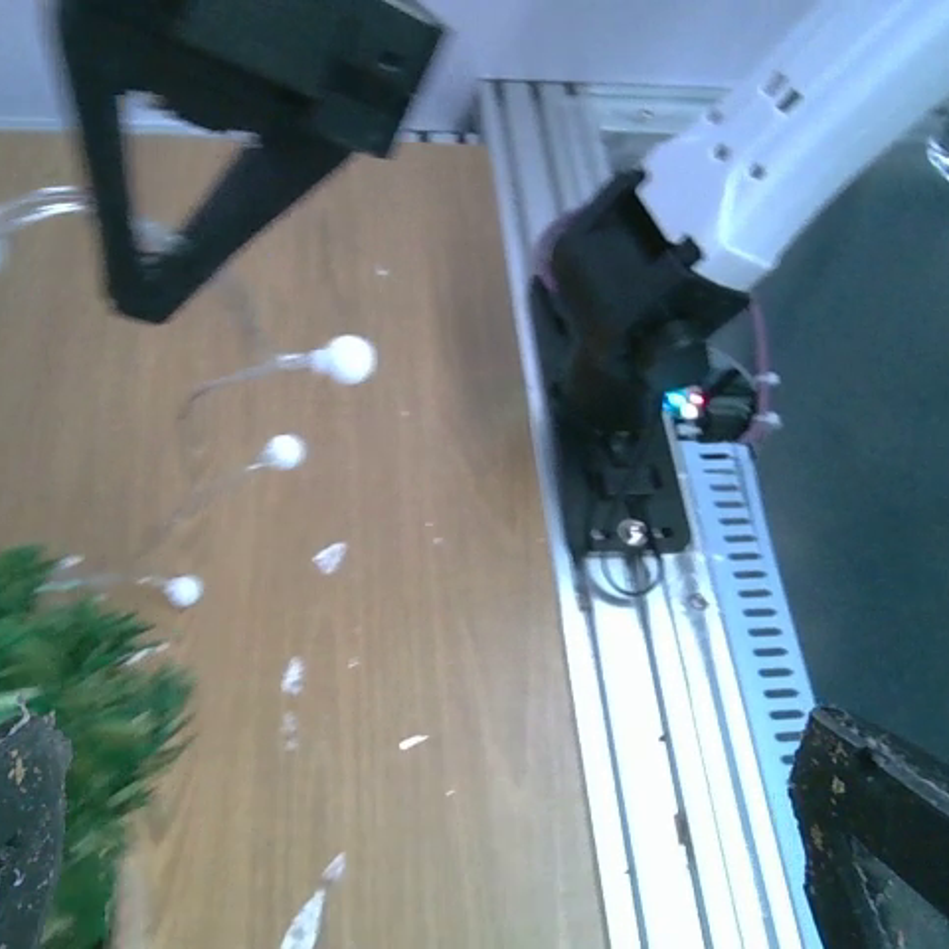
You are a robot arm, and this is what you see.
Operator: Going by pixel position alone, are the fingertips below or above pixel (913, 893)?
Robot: above
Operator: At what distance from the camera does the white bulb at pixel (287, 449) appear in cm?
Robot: 44.9
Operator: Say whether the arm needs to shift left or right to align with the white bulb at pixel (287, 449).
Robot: left
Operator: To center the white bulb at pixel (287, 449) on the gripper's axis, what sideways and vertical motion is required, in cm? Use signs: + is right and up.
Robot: [-7.9, -10.4]
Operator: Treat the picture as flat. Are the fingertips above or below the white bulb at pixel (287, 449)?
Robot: below
